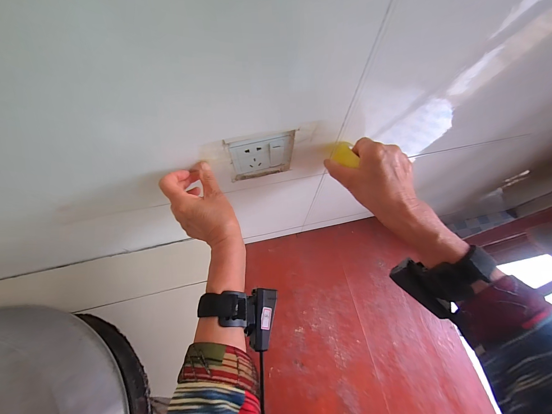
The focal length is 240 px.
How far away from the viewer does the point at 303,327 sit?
0.655 meters

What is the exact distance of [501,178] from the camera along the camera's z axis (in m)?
1.207

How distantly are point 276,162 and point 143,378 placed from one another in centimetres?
49.6

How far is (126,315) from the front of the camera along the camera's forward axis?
22.56 inches

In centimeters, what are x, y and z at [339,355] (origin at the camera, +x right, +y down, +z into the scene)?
(16.7, 39.4, 62.9)

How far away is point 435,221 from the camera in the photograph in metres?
0.249

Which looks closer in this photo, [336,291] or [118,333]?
[118,333]

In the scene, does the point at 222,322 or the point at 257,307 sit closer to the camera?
the point at 222,322

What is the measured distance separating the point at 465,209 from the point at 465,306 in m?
1.425

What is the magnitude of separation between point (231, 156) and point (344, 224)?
0.537 metres

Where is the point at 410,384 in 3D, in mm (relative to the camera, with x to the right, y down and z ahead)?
(344, 454, 608)

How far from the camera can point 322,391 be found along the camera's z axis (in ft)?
1.956

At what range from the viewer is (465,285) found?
223 mm

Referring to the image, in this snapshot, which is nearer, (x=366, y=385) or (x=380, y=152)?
(x=380, y=152)

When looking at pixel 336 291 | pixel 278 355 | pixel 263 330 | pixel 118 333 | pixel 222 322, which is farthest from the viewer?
pixel 336 291

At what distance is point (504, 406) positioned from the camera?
0.660 ft

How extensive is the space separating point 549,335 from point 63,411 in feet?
1.847

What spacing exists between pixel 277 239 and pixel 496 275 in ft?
1.880

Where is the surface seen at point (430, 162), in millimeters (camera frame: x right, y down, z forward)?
(830, -236, 1275)

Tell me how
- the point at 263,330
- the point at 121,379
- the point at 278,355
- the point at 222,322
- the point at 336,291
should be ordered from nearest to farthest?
the point at 222,322
the point at 263,330
the point at 121,379
the point at 278,355
the point at 336,291

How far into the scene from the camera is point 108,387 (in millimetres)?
375

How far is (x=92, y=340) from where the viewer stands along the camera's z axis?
40.3 centimetres

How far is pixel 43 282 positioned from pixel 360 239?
0.797 meters
